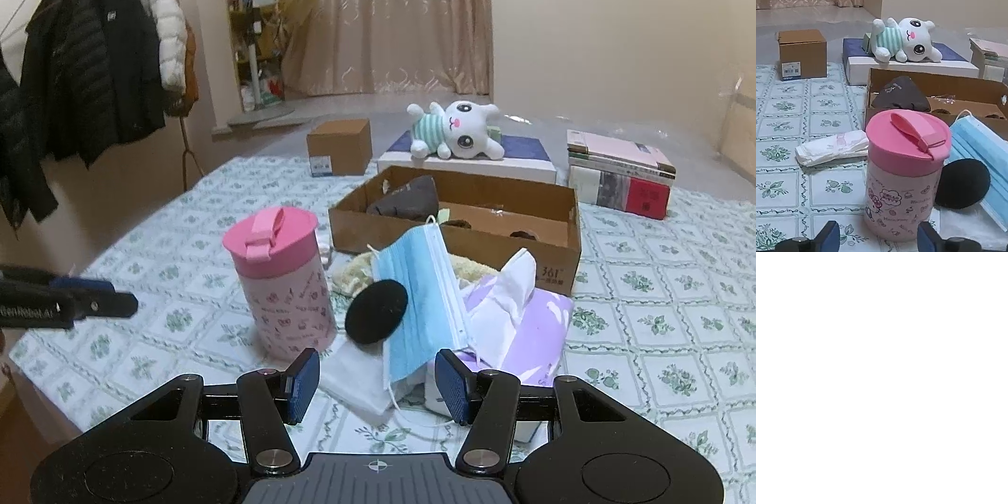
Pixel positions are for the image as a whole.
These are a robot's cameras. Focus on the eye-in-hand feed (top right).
Let me know whether the pink cup at (906, 180) exceeds 100 mm in width.
Options: No | Yes
=> No
From this vantage point, how far off is the plush bunny at (906, 40)?
Options: 336 mm | 660 mm | 1299 mm
=> 660 mm
Which of these is closer to the viewer: the white rolled cloth at (833, 150) or the pink cup at (906, 180)?
Options: the white rolled cloth | the pink cup
=> the pink cup
What's the depth of the small brown carton at (803, 53) in this frame?
Options: 658 mm | 960 mm
=> 658 mm
